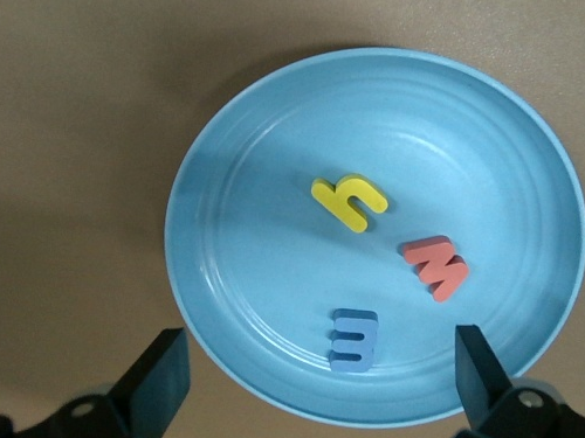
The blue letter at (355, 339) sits 243 mm from the camera.
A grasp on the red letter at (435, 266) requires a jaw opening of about 23 mm.
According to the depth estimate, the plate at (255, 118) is 202 mm from the camera.
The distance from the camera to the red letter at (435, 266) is 227 mm.
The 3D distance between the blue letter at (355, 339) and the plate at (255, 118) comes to 130 mm.
